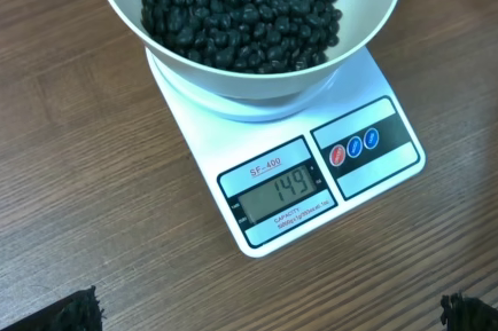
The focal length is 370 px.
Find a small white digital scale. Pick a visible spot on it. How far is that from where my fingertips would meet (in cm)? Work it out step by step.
Where the fingertips would meet: pixel (278, 313), depth ≈ 9.5 cm
Small white digital scale: pixel (293, 168), depth ≈ 25.7 cm
Forward = object depth − fingertip depth = 25.7 − 9.5 = 16.2 cm
Right of the fingertips ≈ 0.8 cm
Down from the fingertips ≈ -4.3 cm
Distance = √(forward² + right² + down²) = √(16.2² + 0.8² + (-4.3)²) = 16.8 cm
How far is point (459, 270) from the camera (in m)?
0.276
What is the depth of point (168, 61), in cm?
18.5
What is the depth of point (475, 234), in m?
0.283
